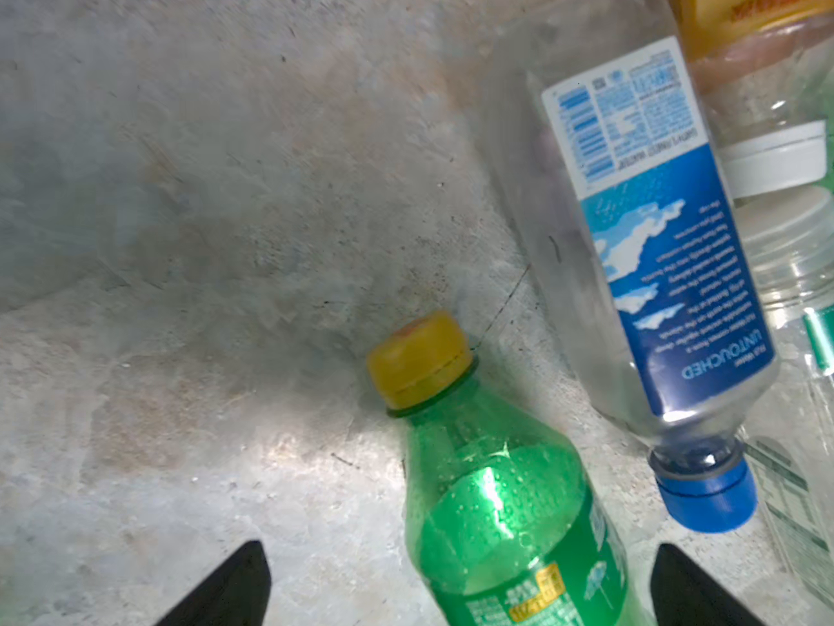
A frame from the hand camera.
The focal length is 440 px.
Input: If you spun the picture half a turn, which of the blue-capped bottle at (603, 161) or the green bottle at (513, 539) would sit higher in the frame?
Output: the green bottle
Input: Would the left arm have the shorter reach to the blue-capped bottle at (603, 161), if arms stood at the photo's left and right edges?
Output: no
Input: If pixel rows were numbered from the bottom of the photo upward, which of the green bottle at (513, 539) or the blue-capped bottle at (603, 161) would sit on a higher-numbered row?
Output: the blue-capped bottle
